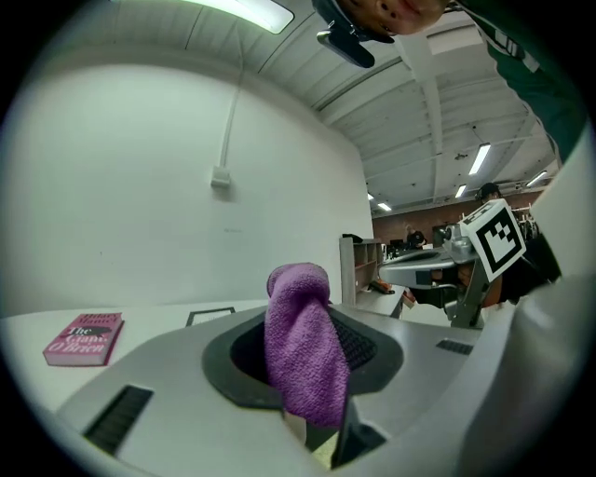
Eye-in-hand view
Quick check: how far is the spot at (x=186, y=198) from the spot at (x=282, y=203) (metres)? 0.51
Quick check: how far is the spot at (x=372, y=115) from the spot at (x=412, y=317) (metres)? 3.05
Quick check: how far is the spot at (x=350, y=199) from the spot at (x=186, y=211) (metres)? 1.46
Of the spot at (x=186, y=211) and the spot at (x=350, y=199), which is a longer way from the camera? spot at (x=350, y=199)
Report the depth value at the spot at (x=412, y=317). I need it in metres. 1.75
